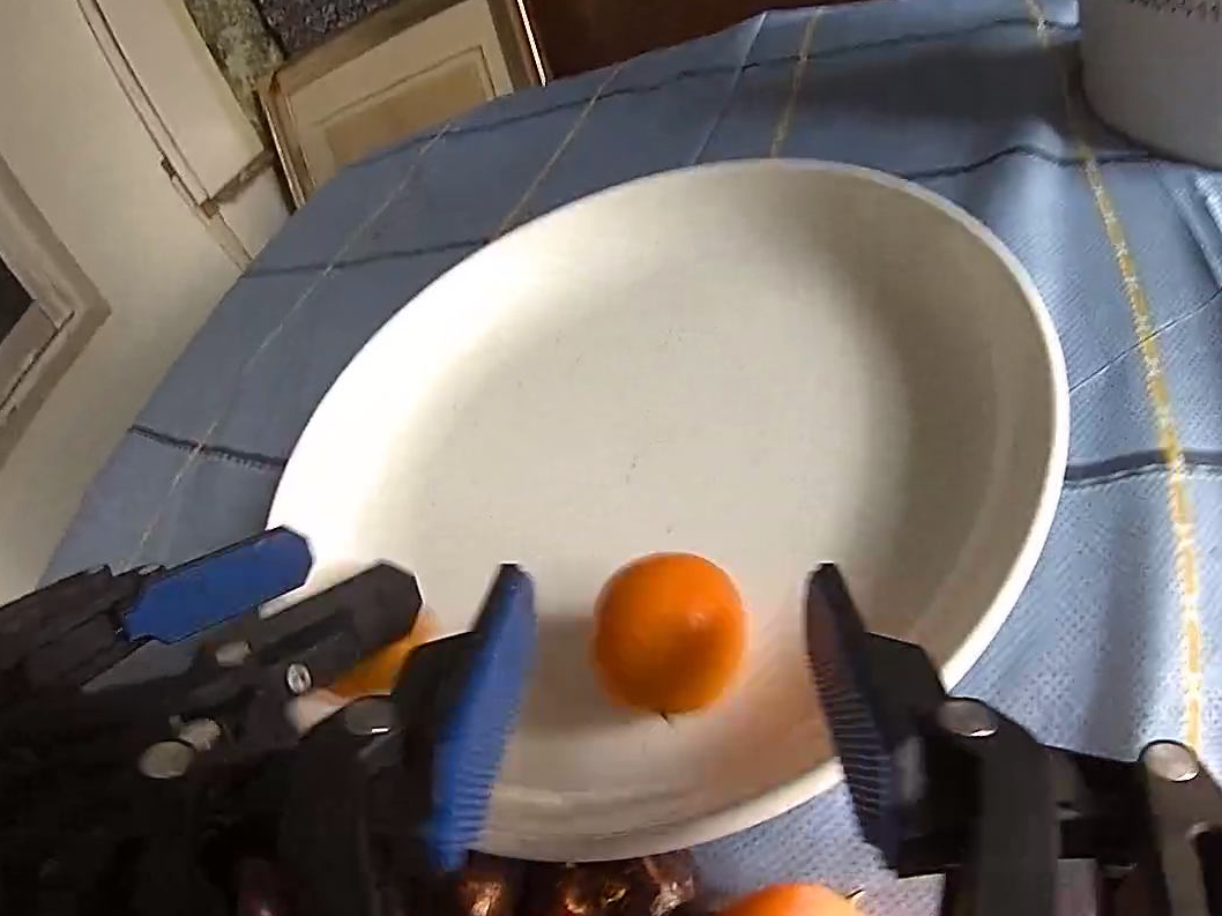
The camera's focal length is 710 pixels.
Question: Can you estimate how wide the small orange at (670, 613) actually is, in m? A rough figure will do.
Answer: Around 0.03 m across.

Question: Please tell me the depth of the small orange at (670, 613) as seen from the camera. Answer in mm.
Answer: 149 mm from the camera.

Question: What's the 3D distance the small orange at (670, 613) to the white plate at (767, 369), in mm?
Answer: It's about 112 mm.

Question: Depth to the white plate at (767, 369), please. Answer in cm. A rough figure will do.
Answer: Roughly 24 cm from the viewpoint.

